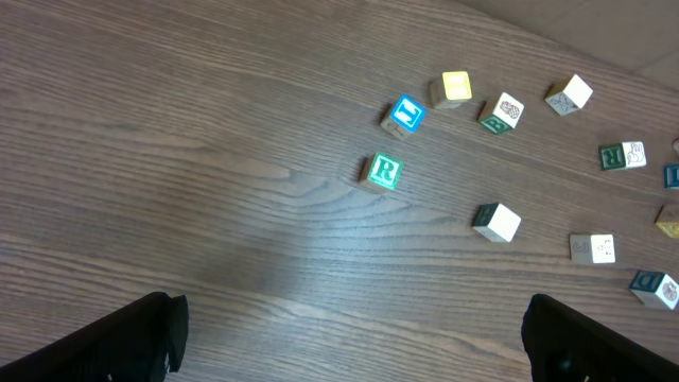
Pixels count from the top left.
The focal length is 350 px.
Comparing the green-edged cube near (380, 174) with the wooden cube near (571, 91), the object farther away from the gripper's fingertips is the wooden cube.
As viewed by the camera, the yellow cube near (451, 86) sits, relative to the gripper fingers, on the right.
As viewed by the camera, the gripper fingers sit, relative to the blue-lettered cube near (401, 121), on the left.
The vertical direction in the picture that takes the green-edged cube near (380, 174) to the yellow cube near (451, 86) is up.
